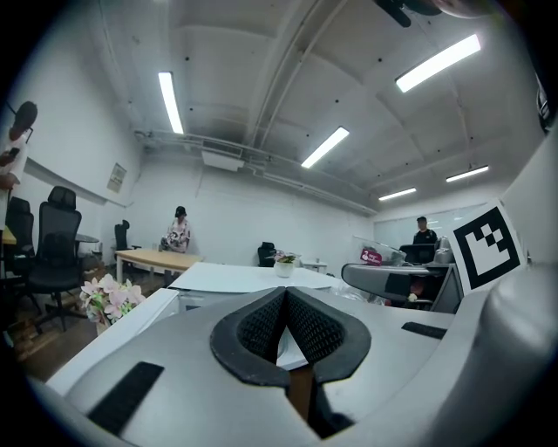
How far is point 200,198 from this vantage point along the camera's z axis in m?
2.979

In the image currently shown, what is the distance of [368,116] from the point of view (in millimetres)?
1984

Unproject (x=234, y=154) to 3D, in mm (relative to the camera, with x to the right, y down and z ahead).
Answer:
(-1058, -1548, 2674)

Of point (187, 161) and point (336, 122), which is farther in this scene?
point (187, 161)

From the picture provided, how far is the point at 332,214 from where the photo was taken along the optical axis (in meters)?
4.560

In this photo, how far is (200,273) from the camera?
30.2 cm

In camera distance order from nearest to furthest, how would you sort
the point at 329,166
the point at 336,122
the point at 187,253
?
the point at 336,122 < the point at 187,253 < the point at 329,166

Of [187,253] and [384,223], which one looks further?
[384,223]

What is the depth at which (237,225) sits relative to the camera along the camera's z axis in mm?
3274

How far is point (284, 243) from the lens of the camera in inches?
145.96

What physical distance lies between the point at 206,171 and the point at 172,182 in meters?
0.931

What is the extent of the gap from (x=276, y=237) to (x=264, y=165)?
77.53 inches

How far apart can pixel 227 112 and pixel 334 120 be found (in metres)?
2.224

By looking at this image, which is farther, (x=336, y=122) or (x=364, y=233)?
(x=364, y=233)

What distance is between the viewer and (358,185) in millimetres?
4888

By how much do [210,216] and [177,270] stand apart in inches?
81.44

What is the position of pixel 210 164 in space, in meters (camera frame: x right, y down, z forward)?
(-1.827, -1.494, 2.970)

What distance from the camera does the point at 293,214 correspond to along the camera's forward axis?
3.946 meters

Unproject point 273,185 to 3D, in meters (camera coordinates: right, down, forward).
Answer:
(-0.260, -1.112, 3.820)

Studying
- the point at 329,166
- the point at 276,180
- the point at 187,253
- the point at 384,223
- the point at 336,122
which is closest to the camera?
the point at 336,122

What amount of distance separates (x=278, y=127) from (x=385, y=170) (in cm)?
368.3

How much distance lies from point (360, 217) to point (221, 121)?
5.882m

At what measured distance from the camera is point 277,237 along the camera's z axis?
3654mm
